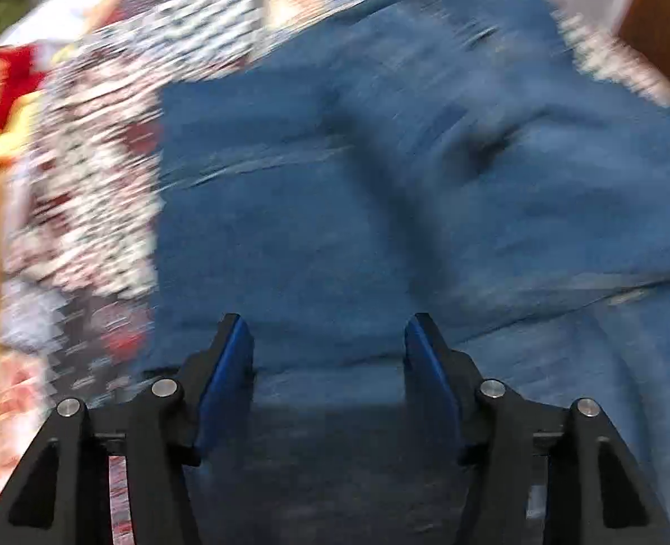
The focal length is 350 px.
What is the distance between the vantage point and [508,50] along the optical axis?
0.211 metres

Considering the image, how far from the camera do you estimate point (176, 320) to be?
146 millimetres

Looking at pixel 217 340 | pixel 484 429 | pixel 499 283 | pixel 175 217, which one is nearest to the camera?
pixel 484 429

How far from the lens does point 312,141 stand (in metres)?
0.175

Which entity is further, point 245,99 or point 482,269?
point 245,99

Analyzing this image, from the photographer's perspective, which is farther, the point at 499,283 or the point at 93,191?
the point at 93,191

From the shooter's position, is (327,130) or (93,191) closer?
(327,130)

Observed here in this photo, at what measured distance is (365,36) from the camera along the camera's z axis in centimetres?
20.6

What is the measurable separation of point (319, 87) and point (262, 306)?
14.1 centimetres

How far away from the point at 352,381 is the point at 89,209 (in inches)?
8.72

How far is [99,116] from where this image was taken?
0.212 metres

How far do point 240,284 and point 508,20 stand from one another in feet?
1.013

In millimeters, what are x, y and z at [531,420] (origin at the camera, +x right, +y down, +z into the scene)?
(47, 37, 67)

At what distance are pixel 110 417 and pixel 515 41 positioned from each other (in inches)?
13.64

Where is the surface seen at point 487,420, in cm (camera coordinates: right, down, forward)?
(3.5, 3.5, 7.0)

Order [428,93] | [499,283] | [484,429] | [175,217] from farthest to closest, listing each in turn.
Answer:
1. [428,93]
2. [175,217]
3. [499,283]
4. [484,429]

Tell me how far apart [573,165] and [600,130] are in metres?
0.081

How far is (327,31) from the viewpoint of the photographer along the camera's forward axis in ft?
0.674

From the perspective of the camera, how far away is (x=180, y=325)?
0.144 m

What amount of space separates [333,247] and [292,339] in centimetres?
4.2

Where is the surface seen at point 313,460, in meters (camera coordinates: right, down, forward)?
(-0.007, 0.065, 0.107)

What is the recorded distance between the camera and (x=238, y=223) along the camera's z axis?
15.9 centimetres

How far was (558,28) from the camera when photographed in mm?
218
